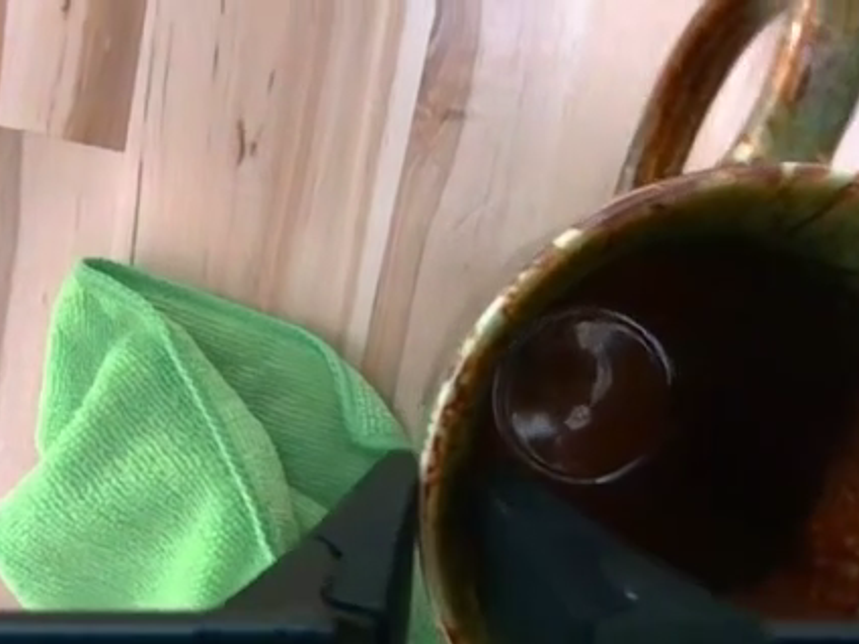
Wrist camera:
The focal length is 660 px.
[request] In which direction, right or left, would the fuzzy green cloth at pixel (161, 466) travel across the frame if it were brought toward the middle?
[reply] right
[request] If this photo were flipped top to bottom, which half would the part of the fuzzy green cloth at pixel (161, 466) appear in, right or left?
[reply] left
